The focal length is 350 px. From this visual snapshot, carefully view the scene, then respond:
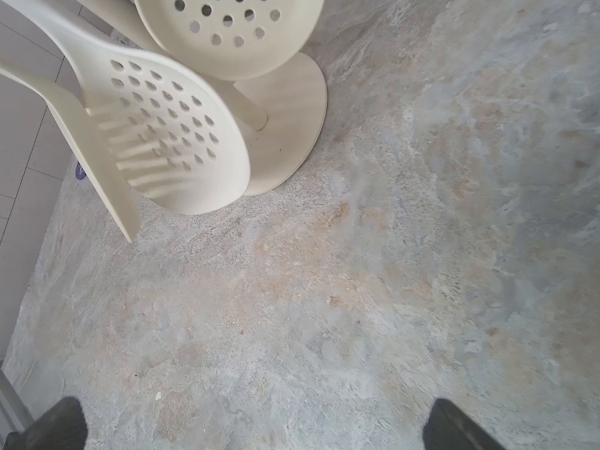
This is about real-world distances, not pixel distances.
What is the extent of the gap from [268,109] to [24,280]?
636 millimetres

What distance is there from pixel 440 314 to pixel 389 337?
0.034 meters

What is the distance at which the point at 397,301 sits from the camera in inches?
9.38

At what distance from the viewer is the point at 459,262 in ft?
0.739

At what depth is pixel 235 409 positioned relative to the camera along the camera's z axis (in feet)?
0.932

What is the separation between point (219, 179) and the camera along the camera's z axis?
217 millimetres

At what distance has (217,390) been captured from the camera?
298 mm

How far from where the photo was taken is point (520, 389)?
19.7cm

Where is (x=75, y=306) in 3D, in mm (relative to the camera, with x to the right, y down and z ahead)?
(-324, 110, 465)

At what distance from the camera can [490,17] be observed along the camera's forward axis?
251 mm

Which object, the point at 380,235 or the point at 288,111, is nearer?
the point at 380,235

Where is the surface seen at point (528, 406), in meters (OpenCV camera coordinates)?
(0.112, 0.084, 0.194)

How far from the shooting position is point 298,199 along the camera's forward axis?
11.81 inches

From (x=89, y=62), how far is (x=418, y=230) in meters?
0.222

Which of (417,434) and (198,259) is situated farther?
(198,259)

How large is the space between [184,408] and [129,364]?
0.102 meters

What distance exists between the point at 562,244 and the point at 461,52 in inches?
5.30

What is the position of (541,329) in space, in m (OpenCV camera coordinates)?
(0.121, 0.049, 0.199)

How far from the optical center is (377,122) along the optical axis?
0.278m

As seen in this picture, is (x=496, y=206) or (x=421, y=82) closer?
(x=496, y=206)

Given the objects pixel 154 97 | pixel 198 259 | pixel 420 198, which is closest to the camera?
pixel 154 97

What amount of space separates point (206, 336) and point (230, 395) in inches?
2.15

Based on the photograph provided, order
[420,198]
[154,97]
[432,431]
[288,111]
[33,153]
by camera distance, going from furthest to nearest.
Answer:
[33,153]
[288,111]
[420,198]
[154,97]
[432,431]
